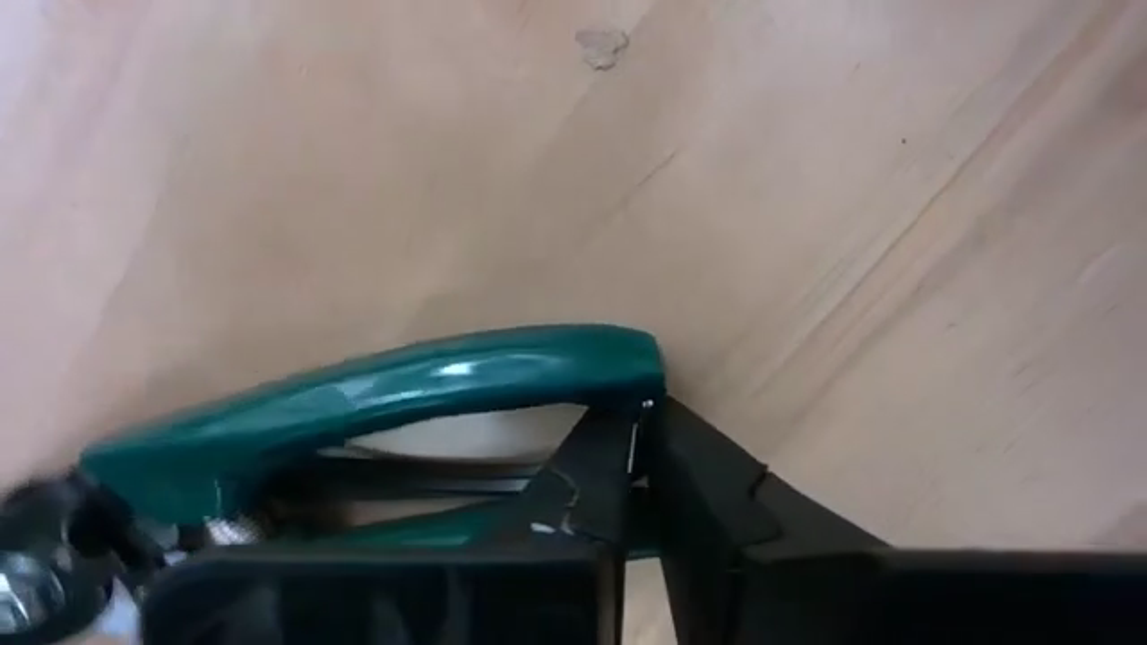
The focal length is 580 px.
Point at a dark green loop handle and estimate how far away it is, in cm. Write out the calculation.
Pixel: (185, 468)
Endpoints: (109, 488), (651, 338)
Span in the image = sqrt((651 - 109)^2 + (488 - 338)^2) = 562 px
Real span ≈ 8.9 cm
Depth = focal length * real span / span in the image = 580 * 8.9 / 562 = 9.2 cm
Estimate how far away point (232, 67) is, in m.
0.082
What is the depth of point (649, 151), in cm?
8.8
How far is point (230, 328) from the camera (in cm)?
9.6
